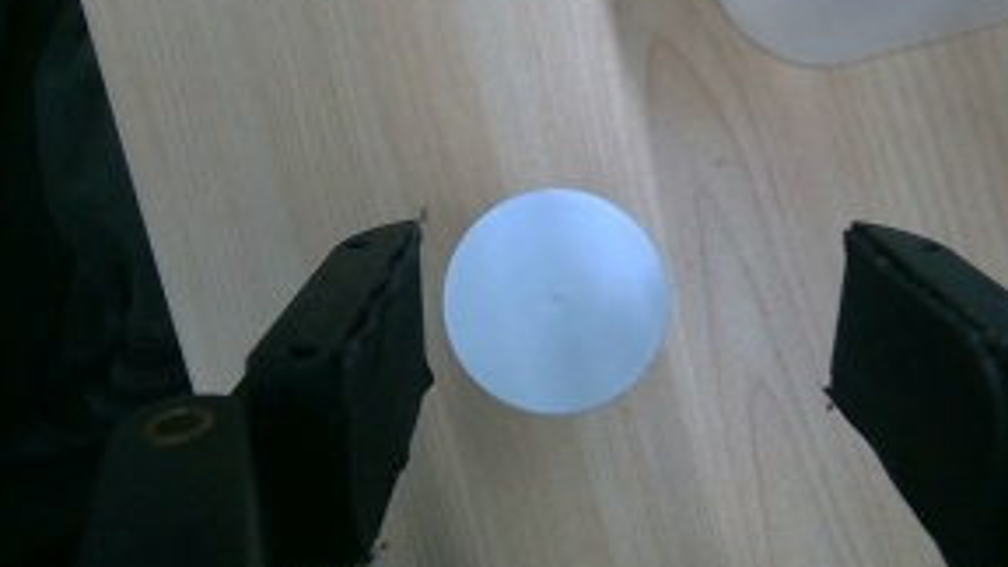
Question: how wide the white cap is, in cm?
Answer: 3.9 centimeters

